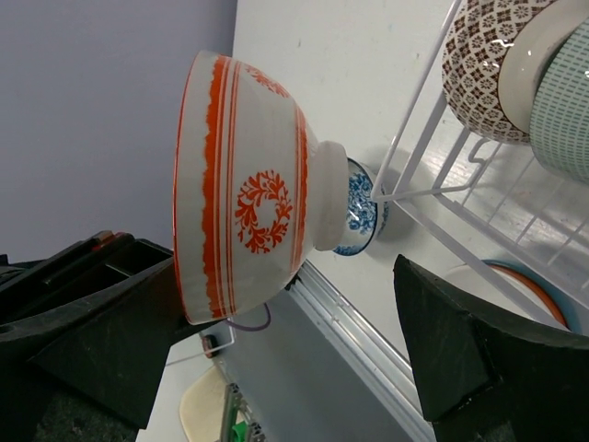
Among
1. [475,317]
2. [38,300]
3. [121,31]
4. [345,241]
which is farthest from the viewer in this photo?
[121,31]

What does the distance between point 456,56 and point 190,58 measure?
643 mm

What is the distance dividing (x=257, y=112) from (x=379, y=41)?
364mm

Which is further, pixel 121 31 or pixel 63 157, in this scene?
pixel 63 157

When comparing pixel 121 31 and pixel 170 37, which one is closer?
pixel 121 31

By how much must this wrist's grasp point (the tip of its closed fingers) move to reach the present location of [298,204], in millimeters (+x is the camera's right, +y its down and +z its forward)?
(4, -23, -26)

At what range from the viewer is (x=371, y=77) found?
0.44 metres

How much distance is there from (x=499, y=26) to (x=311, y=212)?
15.5cm

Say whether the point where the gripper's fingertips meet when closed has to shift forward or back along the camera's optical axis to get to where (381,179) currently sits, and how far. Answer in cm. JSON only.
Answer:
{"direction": "forward", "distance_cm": 11.5}

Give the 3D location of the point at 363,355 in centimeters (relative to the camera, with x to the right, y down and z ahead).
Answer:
(8.9, 19.5, 51.7)

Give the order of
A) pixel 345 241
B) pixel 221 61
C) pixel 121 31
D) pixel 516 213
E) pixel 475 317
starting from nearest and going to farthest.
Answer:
pixel 475 317 → pixel 221 61 → pixel 516 213 → pixel 345 241 → pixel 121 31

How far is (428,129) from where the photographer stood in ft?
0.87

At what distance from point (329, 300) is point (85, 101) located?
1.880 ft

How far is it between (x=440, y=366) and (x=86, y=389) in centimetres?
8.9

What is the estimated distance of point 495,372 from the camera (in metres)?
0.07

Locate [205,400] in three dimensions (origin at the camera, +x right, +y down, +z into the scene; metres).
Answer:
(-0.352, 0.664, 1.319)

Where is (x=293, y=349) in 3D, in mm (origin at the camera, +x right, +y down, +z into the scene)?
(-16, 244, 679)

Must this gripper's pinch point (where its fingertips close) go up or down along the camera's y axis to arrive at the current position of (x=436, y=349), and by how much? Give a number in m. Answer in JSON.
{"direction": "down", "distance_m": 0.018}

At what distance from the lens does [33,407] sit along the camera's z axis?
68 millimetres

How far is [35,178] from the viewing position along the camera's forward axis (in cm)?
68.1

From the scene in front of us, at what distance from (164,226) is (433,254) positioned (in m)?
0.69

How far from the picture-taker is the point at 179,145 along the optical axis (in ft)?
0.34

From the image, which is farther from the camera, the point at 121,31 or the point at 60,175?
the point at 60,175

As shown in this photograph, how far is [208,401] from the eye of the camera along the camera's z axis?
1313 mm

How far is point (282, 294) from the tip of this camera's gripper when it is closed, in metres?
0.55

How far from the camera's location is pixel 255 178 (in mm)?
112

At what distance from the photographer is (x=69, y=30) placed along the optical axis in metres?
0.60
